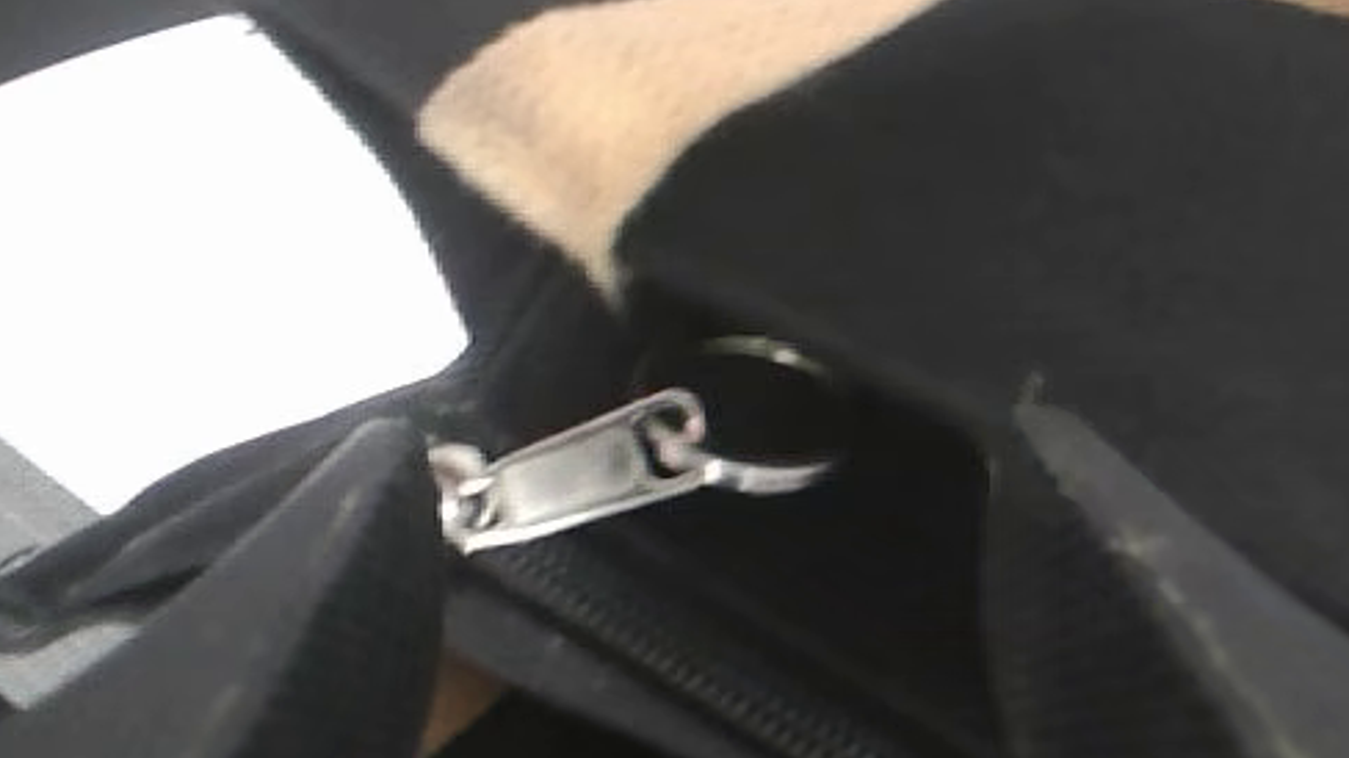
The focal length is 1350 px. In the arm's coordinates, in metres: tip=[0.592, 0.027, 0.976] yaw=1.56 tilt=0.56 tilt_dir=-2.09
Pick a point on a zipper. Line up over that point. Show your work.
Zipper: pixel (780, 698)
Spot straight below the gripper: (806, 461)
Error right in the picture: about 0.002 m
Error up in the picture: about -0.021 m
Picture right, in the arm's axes = (cos(yaw), sin(yaw)) = (cos(1.56), sin(1.56)) = (0.011, 1.000)
Picture up, in the arm's axes = (-sin(yaw), cos(yaw)) = (-1.000, 0.011)
Move = error right * picture right + error up * picture up = 0.002 * (0.011, 1.000) + (-0.021) * (-1.000, 0.011) = (0.021, 0.002) m
Goal = tip + move = (0.592, 0.027) + (0.021, 0.002) = (0.613, 0.029) m
Length of the move = sqrt(0.021^2 + 0.002^2) = 0.021 m
Lined up before the move (within 0.02 m)? 0.021 >= 0.02, so no
